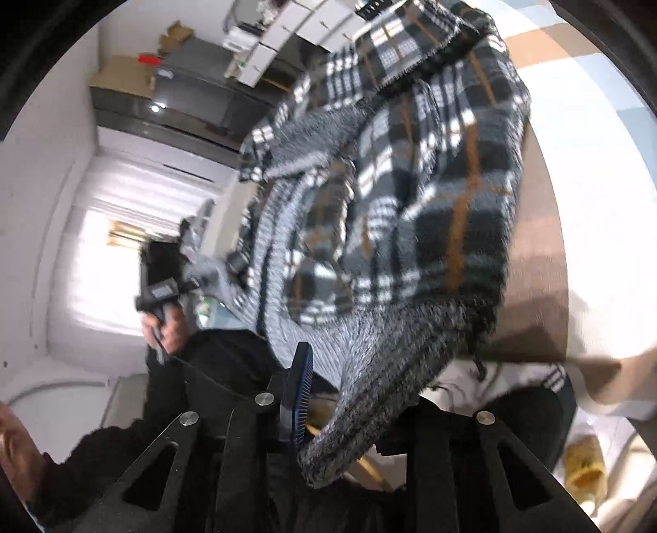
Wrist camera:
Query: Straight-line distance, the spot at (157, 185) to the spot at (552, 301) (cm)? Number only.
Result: 353.5
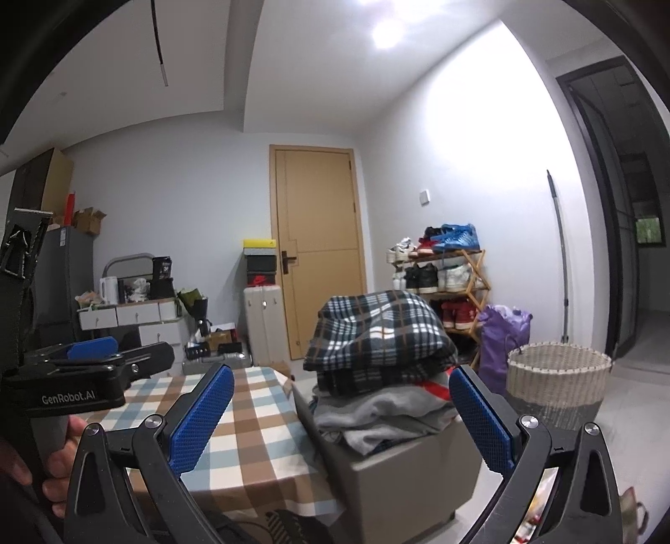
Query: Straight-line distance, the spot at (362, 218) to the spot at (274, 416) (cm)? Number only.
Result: 240.9
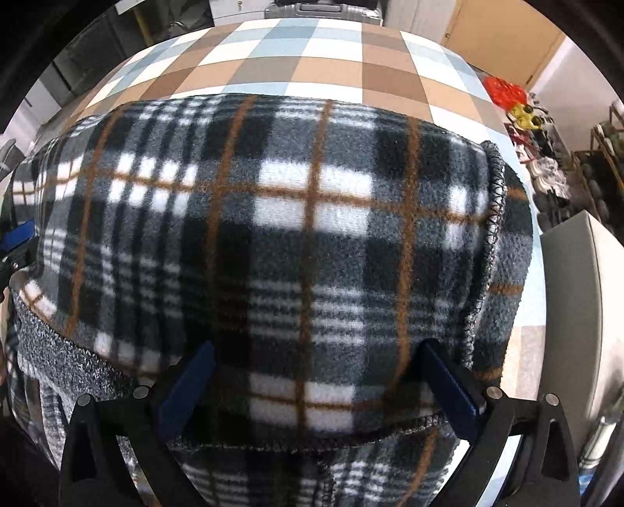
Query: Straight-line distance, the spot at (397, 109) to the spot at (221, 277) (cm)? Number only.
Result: 16.4
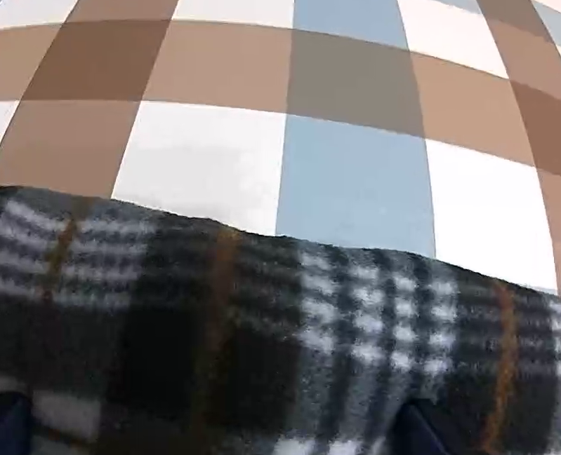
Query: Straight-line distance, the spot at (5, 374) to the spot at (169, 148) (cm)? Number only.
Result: 9.3
